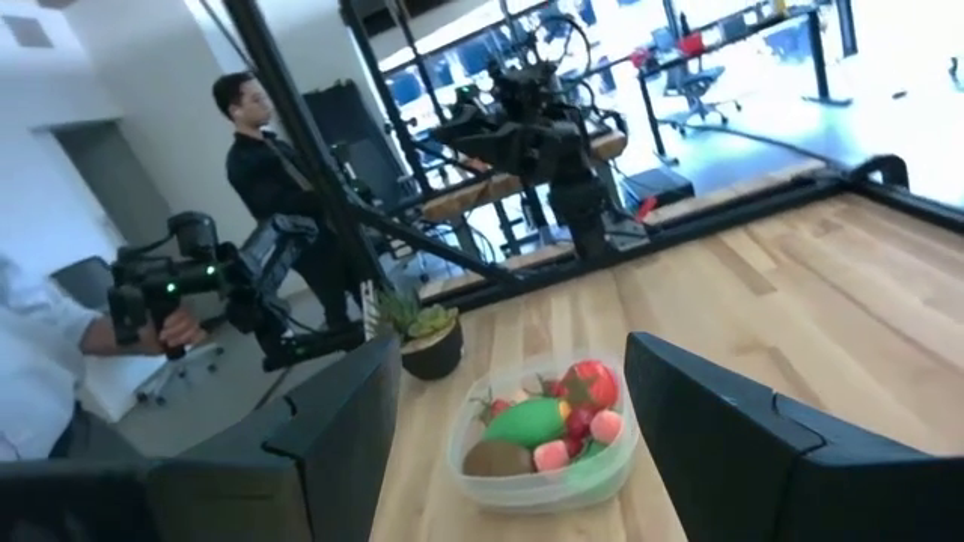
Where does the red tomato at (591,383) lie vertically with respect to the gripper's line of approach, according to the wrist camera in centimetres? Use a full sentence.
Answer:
On the wrist cam picture, the red tomato at (591,383) is away from where the fingers aim, vertically, by 19.7 cm down.
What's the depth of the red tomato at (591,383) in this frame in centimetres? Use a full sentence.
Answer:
From the lens, the red tomato at (591,383) is about 44.3 cm away.
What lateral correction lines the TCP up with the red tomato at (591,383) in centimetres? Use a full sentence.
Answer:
The lateral shift required before the jaws line up with the red tomato at (591,383) is 8.9 cm to the right.
